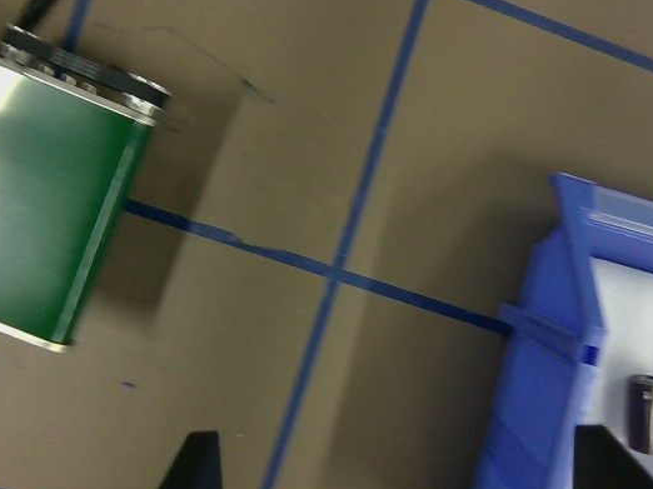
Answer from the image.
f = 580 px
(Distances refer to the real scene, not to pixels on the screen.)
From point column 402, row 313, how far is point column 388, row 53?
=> 20.0cm
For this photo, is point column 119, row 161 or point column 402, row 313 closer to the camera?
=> Point column 119, row 161
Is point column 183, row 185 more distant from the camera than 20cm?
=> Yes
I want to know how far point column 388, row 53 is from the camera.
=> 43.4cm
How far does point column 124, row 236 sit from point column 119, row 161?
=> 8.8cm
